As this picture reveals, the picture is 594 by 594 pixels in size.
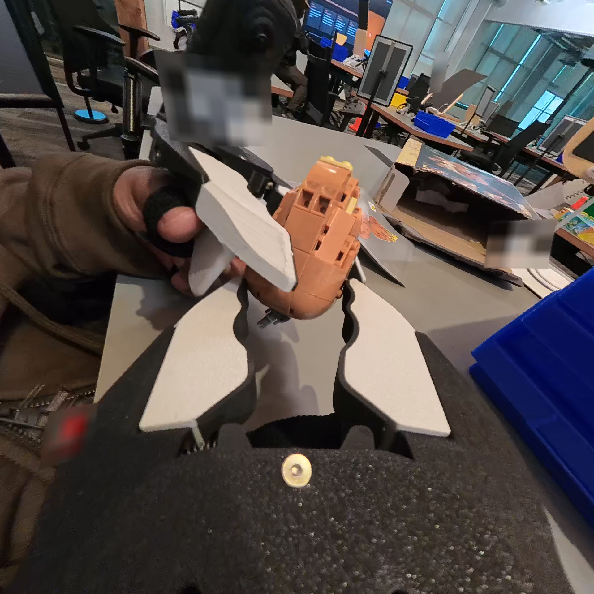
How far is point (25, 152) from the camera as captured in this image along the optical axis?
157.6 centimetres

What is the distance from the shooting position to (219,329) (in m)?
0.091

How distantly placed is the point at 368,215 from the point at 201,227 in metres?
0.285

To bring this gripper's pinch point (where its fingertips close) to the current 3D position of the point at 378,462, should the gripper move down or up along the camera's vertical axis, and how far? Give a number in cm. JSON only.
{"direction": "down", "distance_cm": 4.3}

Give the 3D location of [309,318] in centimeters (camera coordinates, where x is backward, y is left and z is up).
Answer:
(-11.8, -0.6, -1.0)

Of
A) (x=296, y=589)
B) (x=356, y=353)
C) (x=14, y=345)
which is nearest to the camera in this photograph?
(x=296, y=589)

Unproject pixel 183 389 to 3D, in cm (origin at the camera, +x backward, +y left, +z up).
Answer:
(-6.9, 3.2, -2.6)

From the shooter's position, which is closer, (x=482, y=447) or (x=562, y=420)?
(x=482, y=447)

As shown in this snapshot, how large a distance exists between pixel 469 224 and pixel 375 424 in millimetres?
599

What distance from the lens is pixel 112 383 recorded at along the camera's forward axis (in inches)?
6.15

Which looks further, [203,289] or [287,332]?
[287,332]

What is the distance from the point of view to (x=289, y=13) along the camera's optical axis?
0.447 feet

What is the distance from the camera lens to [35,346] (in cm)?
16.3

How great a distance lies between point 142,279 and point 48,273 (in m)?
0.065

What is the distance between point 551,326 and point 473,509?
0.195m

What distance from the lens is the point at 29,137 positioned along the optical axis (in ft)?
5.613

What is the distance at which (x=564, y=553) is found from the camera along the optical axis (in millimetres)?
162

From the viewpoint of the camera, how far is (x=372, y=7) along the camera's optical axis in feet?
15.242

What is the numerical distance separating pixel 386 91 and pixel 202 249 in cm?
220.7

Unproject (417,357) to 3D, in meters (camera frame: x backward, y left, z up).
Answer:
(-0.082, -0.039, -0.020)

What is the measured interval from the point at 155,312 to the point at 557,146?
414.9cm

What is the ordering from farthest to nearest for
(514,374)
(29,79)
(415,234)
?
(29,79) > (415,234) > (514,374)

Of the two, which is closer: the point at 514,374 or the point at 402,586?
the point at 402,586

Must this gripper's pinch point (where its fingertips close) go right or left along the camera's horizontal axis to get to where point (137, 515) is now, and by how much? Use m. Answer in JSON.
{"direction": "left", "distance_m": 0.028}

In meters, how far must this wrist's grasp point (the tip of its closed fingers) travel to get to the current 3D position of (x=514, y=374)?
0.193

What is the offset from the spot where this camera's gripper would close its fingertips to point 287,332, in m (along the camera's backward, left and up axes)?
(-0.076, 0.008, -0.040)

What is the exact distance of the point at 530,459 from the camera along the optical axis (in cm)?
20.1
